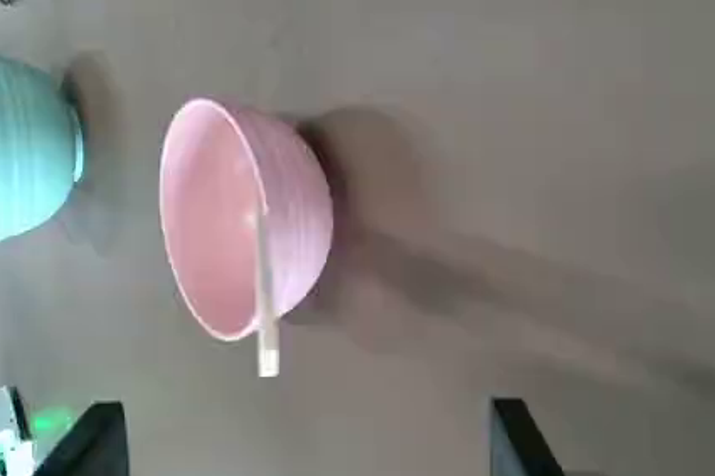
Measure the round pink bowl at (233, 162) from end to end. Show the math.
Actual span ≈ 10.4 cm
Opposite edges: (246, 110), (246, 335)
Span in pixels = 335 − 110 = 225 px
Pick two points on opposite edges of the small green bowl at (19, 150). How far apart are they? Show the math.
Actual span ≈ 16.6 cm
Opposite edges: (19, 63), (19, 232)
Span in pixels = 232 − 63 = 169 px
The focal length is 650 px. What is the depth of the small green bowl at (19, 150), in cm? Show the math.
Distance from the camera = focal length × actual span / span in pixels = 650 × 16.6 / 169 = 63.8 cm
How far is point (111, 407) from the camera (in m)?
0.14
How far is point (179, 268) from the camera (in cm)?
36.0
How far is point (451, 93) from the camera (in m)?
0.26
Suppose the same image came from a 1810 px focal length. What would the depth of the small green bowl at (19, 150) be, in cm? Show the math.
Distance from the camera = focal length × actual span / span in pixels = 1810 × 16.6 / 169 = 177.8 cm
